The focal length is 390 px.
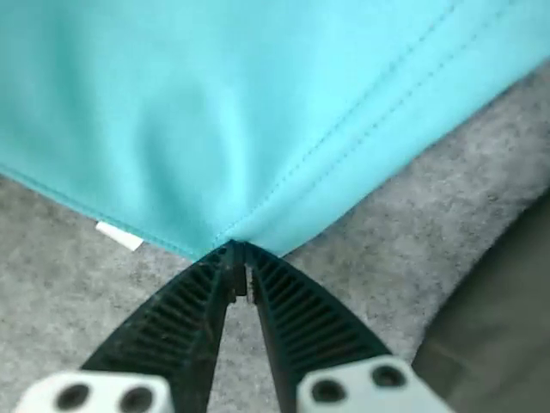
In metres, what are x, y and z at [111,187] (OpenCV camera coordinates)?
(-0.050, -0.004, 0.123)

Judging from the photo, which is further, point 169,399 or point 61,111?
point 61,111

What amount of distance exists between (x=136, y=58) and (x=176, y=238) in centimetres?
5.6

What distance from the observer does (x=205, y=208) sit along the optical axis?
0.125m

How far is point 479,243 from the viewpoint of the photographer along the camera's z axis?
0.421 feet

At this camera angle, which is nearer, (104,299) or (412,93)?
(412,93)

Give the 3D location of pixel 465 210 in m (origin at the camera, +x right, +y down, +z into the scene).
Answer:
(0.062, 0.003, 0.124)

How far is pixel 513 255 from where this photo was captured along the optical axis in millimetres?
121

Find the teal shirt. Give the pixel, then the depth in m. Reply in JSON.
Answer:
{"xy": [198, 104], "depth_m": 0.113}

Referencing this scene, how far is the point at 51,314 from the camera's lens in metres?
0.144

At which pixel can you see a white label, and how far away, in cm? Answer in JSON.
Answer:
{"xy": [119, 235], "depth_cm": 12.9}

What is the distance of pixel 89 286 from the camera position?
0.453 feet

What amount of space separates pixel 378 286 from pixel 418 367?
0.033 meters

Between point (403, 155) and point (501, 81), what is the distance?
1.21 inches

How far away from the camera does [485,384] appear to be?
0.424 ft

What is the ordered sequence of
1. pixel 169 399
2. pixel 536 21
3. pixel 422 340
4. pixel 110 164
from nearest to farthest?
pixel 169 399, pixel 536 21, pixel 110 164, pixel 422 340

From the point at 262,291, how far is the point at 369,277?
0.154 ft

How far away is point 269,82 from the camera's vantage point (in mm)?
109

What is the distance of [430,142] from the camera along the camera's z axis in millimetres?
113
